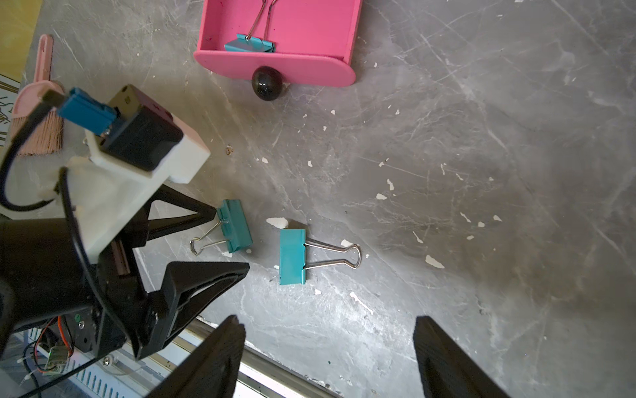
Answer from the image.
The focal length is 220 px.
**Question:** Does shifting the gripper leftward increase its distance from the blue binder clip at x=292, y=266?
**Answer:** no

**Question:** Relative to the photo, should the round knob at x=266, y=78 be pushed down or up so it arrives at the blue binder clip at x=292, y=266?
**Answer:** down

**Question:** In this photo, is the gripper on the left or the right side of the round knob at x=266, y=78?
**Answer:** right

